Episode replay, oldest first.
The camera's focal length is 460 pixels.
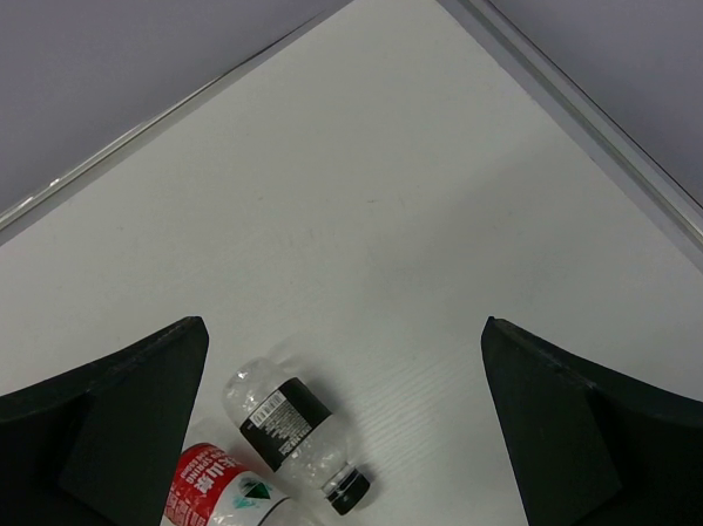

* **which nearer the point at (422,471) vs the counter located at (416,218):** the point at (422,471)
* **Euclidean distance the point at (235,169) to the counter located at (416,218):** 8.4 in
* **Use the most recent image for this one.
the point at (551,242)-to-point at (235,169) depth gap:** 4.8 in
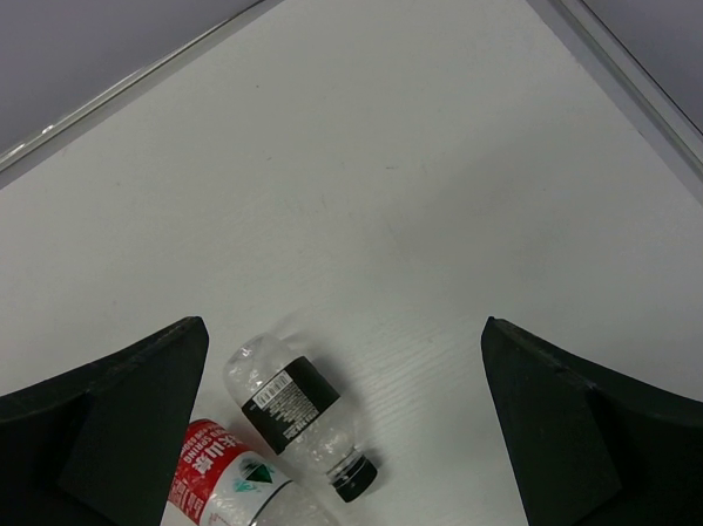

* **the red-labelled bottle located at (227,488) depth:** 12.4 in
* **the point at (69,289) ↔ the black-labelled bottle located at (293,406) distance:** 12.0 in
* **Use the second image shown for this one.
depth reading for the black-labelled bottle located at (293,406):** 12.6 in
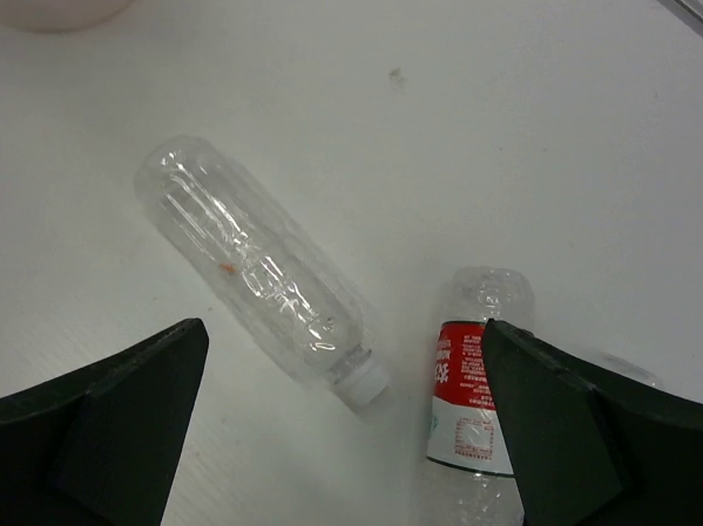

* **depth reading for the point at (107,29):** 14.5 in
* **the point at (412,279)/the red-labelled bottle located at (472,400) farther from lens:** the point at (412,279)
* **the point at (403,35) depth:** 15.9 in
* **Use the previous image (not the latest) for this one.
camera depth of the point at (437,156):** 15.6 in
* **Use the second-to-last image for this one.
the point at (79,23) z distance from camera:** 17.7 in
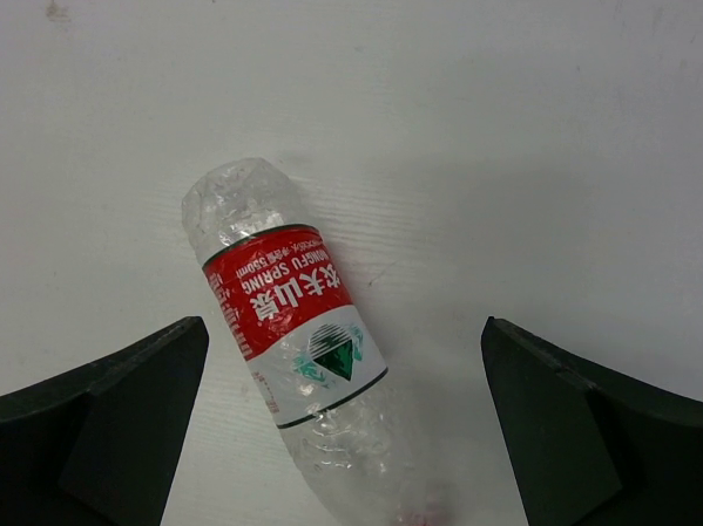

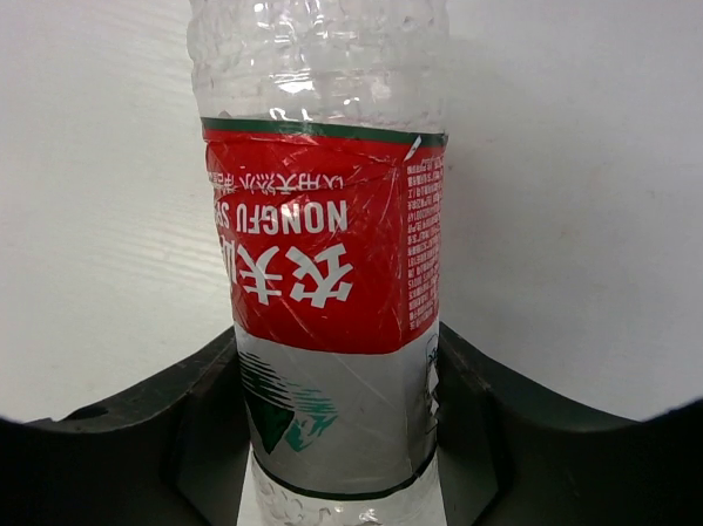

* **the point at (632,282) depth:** 7.3 in
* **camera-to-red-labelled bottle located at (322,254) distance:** 3.6 in
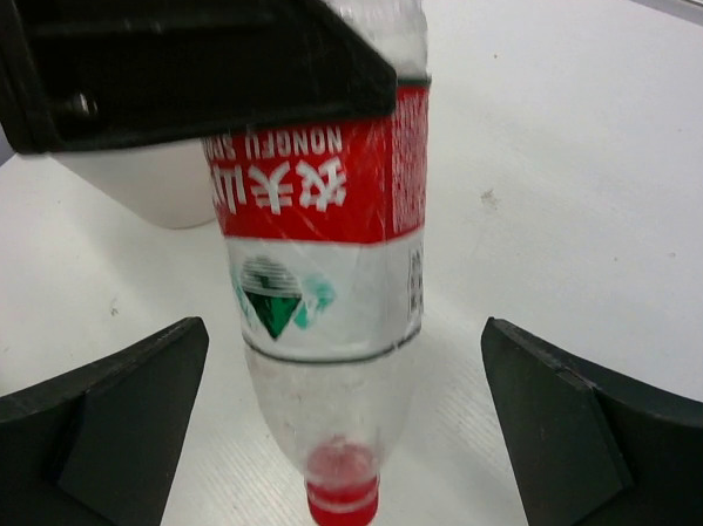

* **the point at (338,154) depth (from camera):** 4.8 in
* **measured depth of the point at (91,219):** 18.8 in
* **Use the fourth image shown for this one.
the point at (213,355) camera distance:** 10.8 in
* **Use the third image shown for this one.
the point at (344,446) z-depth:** 12.5 in
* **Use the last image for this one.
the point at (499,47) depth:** 18.1 in
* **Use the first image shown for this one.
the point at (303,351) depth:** 16.3 in
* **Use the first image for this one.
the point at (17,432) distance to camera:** 2.5 in
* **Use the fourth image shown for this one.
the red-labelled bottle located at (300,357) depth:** 8.3 in
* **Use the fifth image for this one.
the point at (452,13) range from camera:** 6.7 in
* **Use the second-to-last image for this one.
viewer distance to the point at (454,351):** 4.3 in
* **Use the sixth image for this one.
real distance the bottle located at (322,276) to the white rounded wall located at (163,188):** 12.1 in
